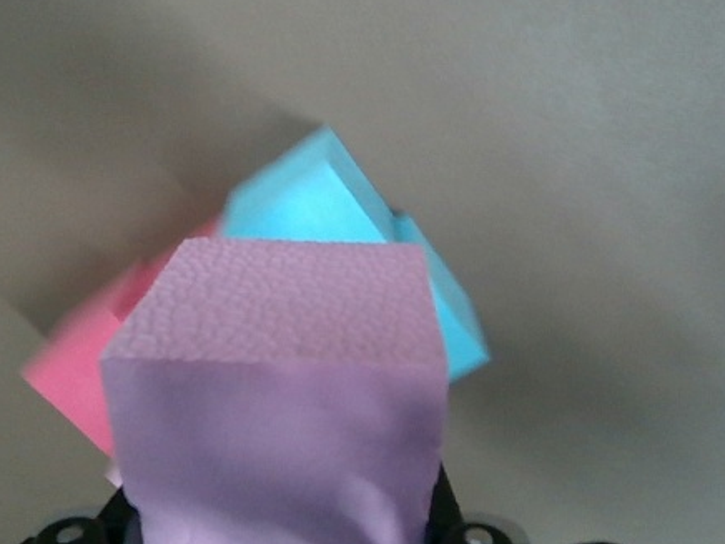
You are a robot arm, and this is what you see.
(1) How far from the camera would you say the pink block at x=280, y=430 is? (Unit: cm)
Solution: 11.2cm
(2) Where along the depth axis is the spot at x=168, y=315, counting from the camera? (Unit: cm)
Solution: 12.2cm
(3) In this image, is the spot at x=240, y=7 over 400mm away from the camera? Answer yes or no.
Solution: no
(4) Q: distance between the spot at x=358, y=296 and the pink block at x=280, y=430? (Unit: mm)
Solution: 33mm
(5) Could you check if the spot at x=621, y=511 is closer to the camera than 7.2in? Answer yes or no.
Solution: no
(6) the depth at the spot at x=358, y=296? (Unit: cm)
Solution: 13.2cm
